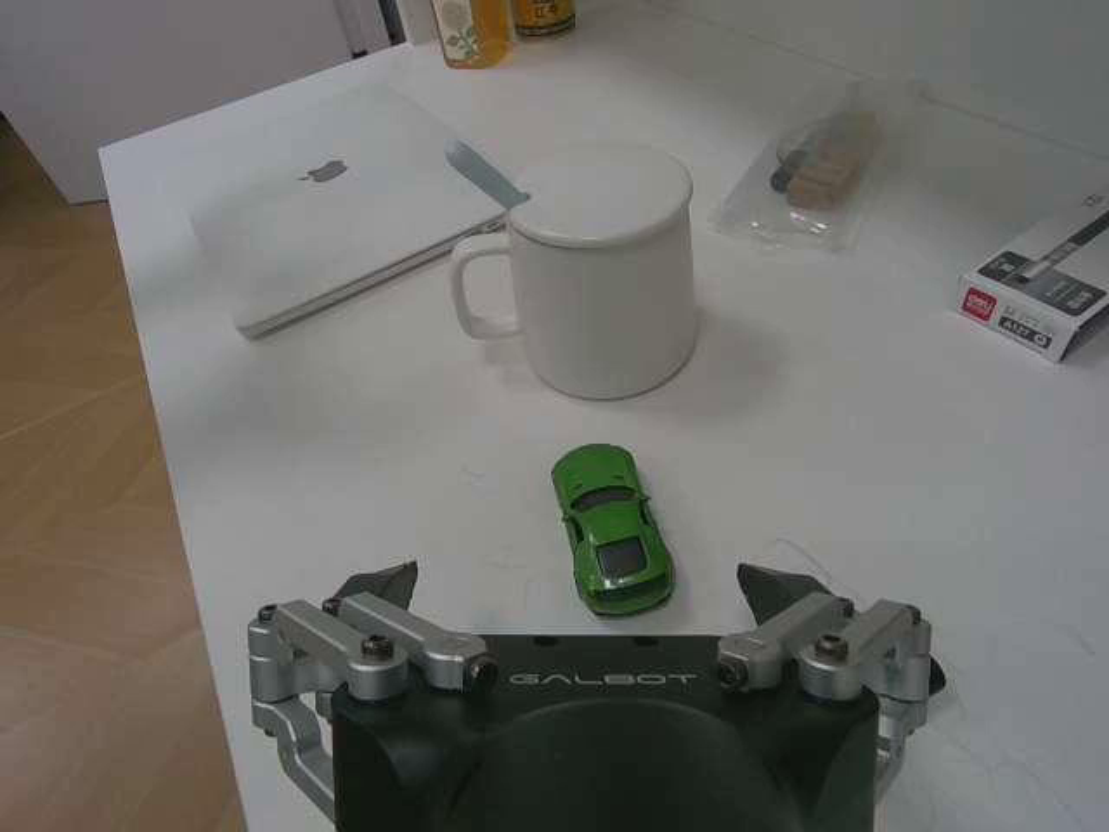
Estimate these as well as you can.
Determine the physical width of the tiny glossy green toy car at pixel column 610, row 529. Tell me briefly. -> Approximately 3.6 centimeters.
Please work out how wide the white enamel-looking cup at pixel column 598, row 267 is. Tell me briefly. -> Roughly 11.4 centimeters.
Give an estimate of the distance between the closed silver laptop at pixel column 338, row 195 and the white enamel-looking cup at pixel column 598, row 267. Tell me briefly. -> 30.0 centimeters or so.
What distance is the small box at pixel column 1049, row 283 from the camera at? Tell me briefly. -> Roughly 32.6 centimeters.
